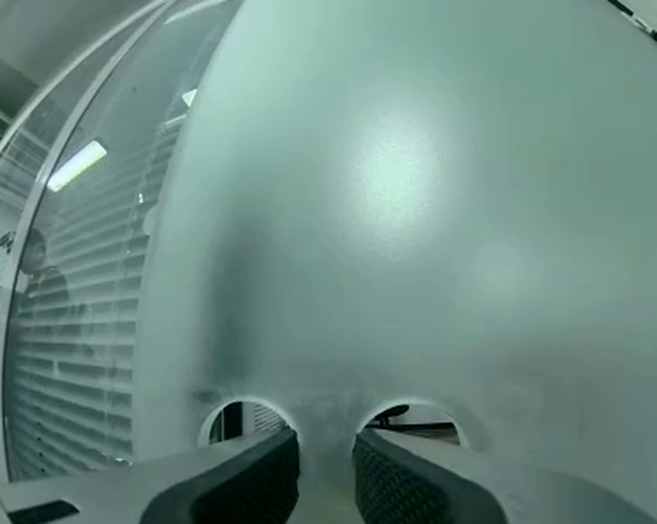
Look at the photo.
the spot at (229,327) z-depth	13.9 cm
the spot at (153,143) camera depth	26.3 cm
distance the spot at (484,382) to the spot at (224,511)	12.9 cm
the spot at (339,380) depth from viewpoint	12.3 cm
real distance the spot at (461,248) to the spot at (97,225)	35.7 cm
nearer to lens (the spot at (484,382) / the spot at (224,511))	the spot at (224,511)
